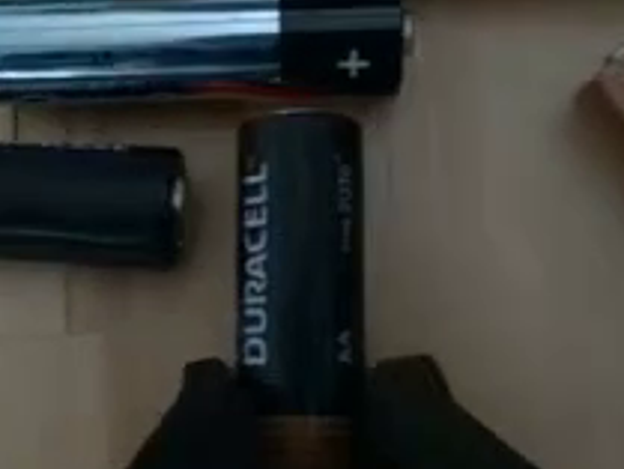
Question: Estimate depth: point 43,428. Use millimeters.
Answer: 98 mm

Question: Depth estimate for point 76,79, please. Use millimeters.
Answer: 95 mm

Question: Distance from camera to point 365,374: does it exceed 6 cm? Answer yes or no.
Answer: Yes

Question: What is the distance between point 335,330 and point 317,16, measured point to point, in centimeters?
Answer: 3.0 cm

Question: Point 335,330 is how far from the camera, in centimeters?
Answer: 9.3 cm

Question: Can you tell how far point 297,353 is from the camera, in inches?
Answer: 3.6 in

